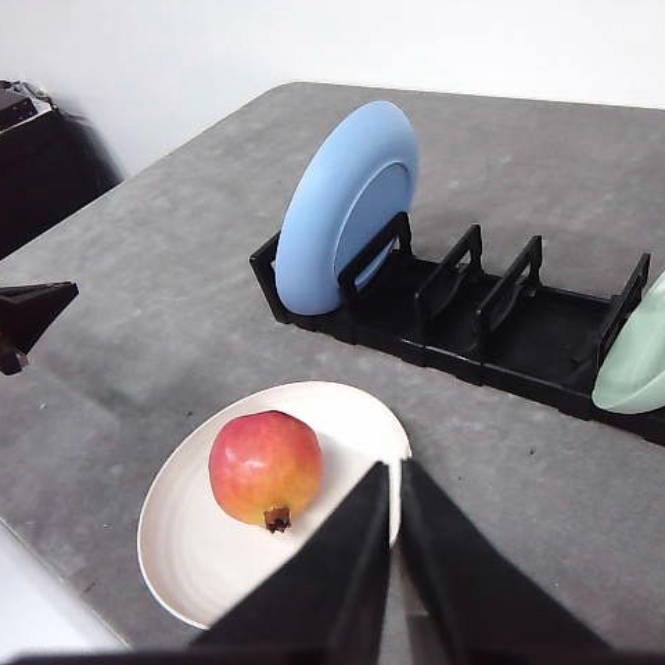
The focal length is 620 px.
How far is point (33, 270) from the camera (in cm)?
80.7
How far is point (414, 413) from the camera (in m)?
0.502
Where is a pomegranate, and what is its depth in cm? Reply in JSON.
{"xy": [265, 457], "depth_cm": 41.1}
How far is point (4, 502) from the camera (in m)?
0.525
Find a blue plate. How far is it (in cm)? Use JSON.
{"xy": [358, 180], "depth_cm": 48.5}
